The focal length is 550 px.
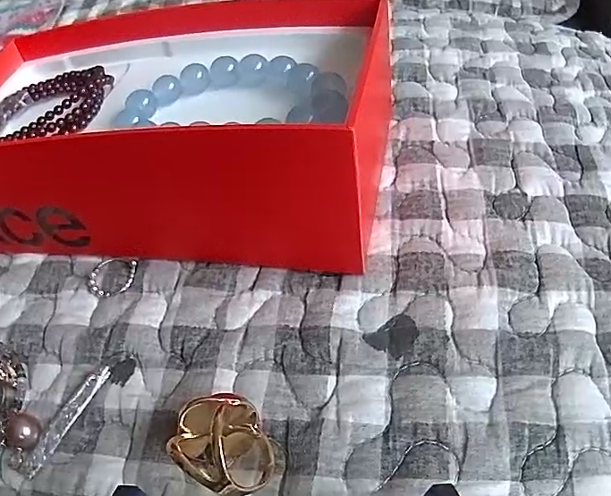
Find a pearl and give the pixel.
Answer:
[22,432]

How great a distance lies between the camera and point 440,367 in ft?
0.496

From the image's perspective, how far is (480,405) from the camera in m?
0.143

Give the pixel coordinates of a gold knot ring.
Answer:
[227, 445]

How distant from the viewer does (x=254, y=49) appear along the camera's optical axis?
0.674ft

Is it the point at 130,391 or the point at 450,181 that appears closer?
the point at 130,391

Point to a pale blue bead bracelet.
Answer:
(241, 82)

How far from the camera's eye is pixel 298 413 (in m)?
0.147

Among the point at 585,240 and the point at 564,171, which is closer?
the point at 585,240

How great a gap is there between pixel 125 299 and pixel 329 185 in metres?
0.084

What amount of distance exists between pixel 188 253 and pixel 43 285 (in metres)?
0.061

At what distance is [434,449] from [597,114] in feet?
0.586

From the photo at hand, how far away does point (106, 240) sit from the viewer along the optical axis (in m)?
0.190

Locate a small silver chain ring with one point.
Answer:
(114, 276)

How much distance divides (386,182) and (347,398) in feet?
0.294

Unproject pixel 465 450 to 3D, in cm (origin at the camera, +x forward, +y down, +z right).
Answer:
(13.3, 5.2, 4.3)

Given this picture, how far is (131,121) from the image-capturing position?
0.180 m

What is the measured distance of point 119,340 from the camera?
172 mm

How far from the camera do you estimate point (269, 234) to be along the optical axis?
6.74 inches

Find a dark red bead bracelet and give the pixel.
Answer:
(46,106)

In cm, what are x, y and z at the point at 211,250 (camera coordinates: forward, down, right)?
(18.3, 0.1, -3.1)

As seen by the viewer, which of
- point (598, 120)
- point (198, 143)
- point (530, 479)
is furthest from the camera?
point (598, 120)
